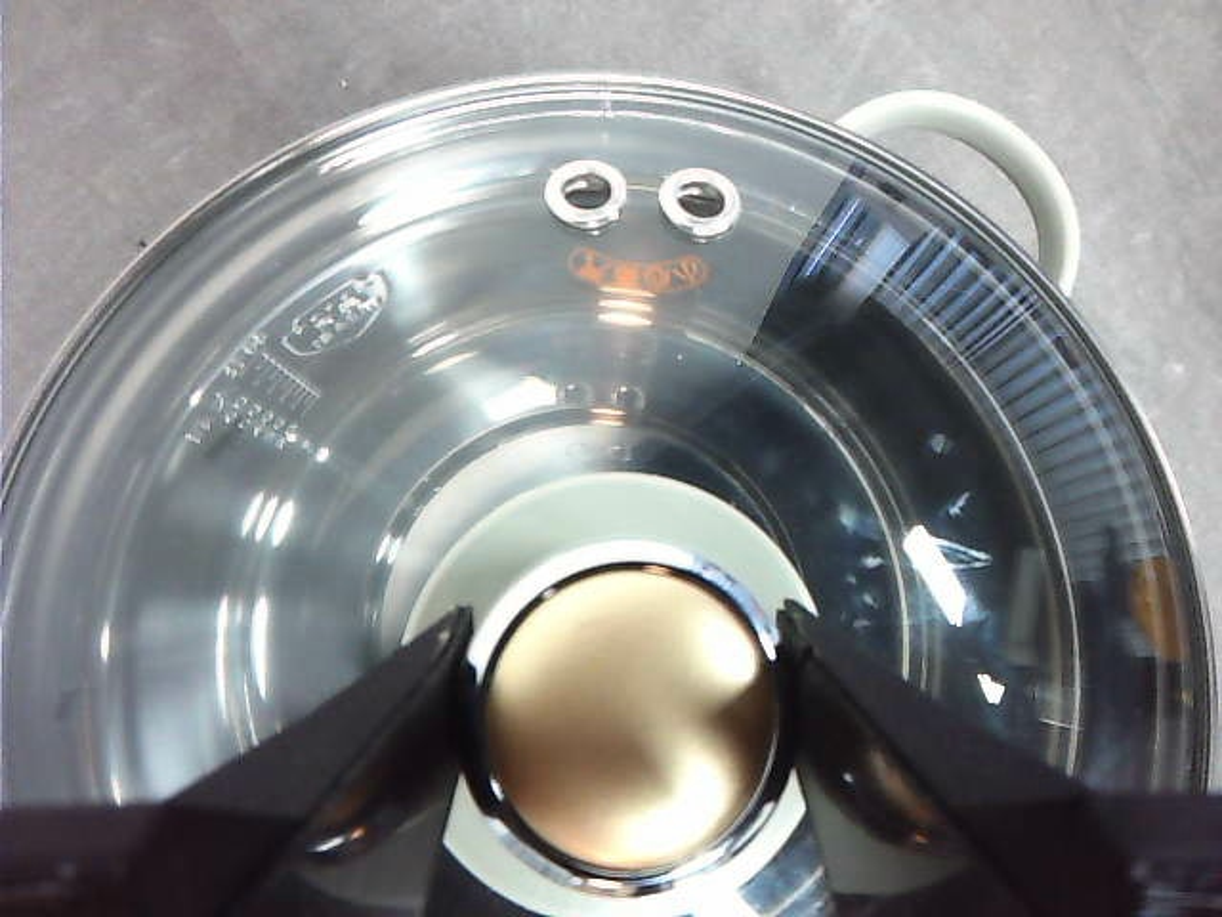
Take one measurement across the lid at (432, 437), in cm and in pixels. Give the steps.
Actual span: about 20.3 cm
Edges: (17, 443), (1140, 429)
Span in the image = sqrt((1140 - 17)^2 + (443 - 429)^2) = 1123 px
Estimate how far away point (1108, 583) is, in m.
0.173
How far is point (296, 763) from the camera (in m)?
0.086
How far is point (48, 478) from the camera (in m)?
0.147
